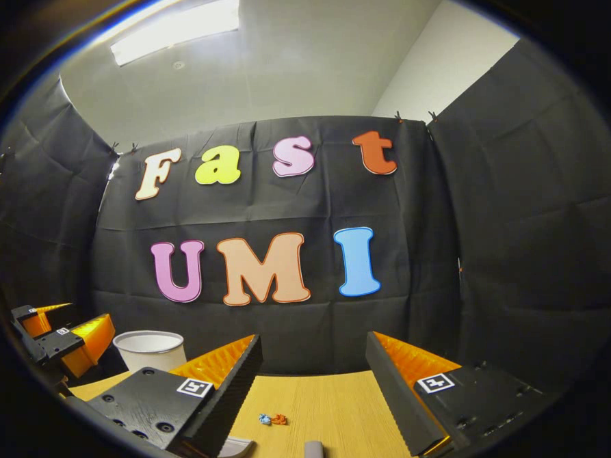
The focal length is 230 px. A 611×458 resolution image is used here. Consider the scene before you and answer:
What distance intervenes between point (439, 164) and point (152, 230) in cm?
159.2

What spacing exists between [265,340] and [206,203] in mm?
757

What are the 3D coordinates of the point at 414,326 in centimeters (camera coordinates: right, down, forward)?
(49.2, 49.4, 81.3)

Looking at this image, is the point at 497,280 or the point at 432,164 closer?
the point at 497,280

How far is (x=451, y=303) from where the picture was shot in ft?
2.744

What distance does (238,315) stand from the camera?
0.842m

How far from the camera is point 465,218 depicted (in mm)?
844

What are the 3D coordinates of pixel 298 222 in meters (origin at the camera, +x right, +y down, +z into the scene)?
(-0.029, -0.032, 0.943)

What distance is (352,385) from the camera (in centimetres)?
60.2

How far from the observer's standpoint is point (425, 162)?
100.6 centimetres

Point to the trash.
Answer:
(276, 420)

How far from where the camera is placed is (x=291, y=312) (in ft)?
2.766

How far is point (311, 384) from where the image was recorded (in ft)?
2.097

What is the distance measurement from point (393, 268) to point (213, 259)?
796mm

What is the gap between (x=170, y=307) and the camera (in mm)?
847

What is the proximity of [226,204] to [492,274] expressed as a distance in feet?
4.091

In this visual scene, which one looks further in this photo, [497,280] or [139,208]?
[139,208]
